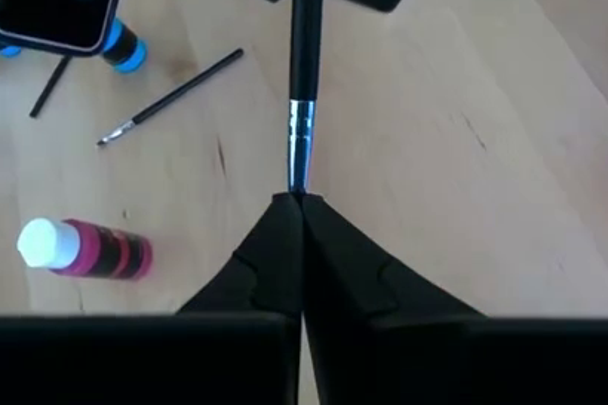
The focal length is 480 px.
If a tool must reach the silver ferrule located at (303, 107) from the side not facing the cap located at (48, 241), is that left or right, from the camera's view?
right
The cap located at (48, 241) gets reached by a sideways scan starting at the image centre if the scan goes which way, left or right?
left
